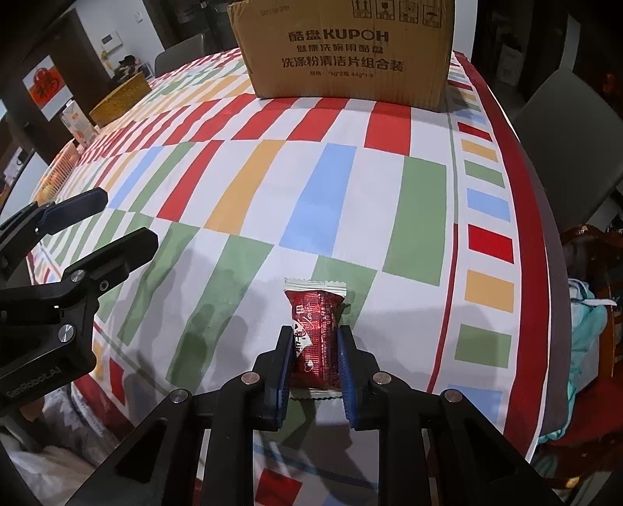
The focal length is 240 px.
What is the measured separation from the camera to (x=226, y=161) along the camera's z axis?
20.8cm

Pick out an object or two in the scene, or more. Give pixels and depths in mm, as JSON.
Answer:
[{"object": "small red snack packet", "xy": [316, 331], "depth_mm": 108}]

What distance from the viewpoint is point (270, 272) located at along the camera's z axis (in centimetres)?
15.2

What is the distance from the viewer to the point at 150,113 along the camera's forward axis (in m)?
0.36

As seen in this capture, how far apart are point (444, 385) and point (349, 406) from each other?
75 millimetres

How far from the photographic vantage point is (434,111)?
204 mm

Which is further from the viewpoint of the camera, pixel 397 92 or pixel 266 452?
pixel 397 92

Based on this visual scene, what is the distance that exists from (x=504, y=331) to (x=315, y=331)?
0.12 metres

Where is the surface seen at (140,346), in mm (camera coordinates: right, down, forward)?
(-132, 60, 140)

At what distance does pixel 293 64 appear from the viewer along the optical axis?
19.8 cm

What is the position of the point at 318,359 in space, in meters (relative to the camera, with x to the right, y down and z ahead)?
(0.002, 0.041, 0.102)

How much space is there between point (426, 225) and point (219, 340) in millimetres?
156

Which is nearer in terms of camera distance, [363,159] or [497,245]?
[497,245]

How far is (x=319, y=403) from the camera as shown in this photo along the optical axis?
114 millimetres

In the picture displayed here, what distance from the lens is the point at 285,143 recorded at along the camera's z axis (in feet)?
0.67

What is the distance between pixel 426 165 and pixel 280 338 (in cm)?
17.4

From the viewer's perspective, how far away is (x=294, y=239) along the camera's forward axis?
0.16 metres

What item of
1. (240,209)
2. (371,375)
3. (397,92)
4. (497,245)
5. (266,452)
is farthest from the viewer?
(397,92)
